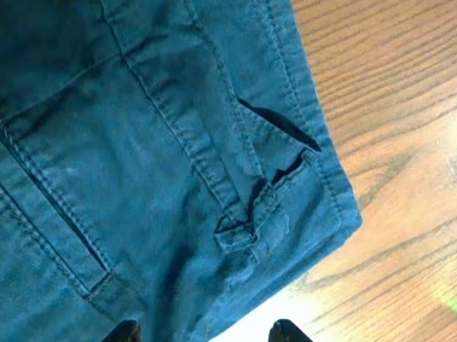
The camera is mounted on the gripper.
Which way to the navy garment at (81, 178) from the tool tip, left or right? left
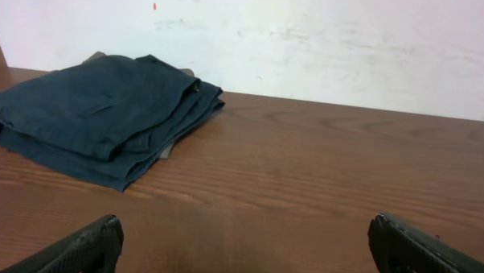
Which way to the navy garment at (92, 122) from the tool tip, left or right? left
